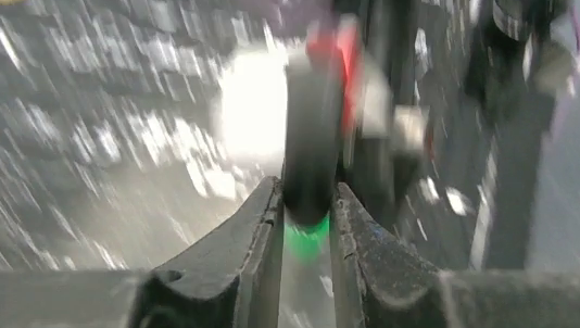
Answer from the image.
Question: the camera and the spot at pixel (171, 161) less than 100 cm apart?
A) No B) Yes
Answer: B

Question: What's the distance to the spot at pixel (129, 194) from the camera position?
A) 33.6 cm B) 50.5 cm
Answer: B

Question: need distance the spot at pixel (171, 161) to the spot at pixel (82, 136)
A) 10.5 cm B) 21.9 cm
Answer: A

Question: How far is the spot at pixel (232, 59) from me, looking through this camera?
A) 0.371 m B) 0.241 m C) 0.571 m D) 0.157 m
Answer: C

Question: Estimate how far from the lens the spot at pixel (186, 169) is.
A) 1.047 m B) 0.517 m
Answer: B

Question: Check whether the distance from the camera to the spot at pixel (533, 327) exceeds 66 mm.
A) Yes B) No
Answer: B

